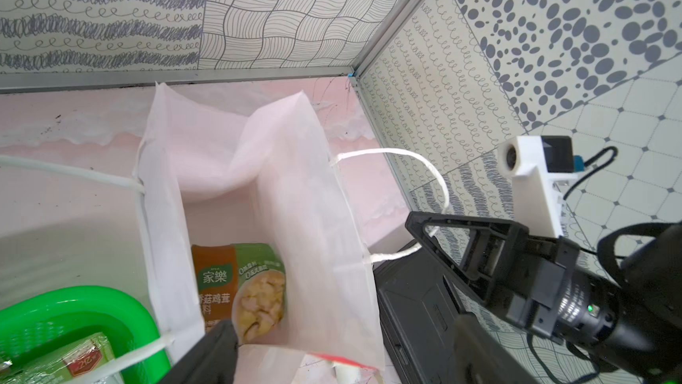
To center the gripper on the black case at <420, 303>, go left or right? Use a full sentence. The side of the gripper that the black case at <420, 303> is on is the right.
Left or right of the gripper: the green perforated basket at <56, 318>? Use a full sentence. From the hand's current position, the green perforated basket is to the left.
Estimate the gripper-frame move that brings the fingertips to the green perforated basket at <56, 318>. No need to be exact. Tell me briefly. You'd move 10 inches left, 5 inches down and 4 inches forward.
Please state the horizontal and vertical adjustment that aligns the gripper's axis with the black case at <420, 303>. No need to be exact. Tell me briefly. You'd move 5 inches right and 12 inches down.
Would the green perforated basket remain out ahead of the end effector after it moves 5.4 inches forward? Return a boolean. False
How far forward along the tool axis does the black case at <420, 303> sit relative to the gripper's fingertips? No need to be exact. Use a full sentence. The forward distance from the fingertips along the tool axis to the black case at <420, 303> is 10 inches.
